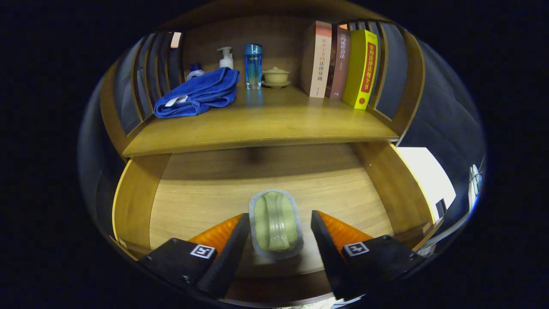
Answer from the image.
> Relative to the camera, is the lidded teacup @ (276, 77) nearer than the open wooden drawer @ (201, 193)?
nope
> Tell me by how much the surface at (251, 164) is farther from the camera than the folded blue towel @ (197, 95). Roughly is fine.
4in
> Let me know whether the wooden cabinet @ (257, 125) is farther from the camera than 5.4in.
yep
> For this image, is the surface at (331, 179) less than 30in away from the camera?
yep
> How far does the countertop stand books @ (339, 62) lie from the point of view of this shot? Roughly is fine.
9in
